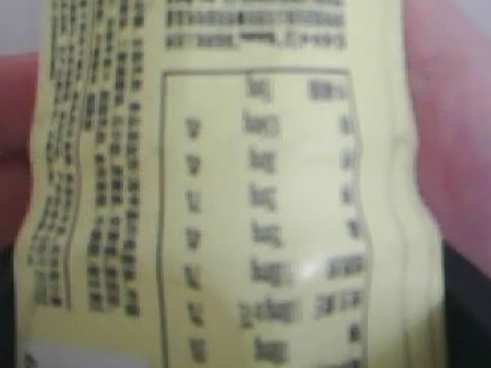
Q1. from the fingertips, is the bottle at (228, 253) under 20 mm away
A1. no

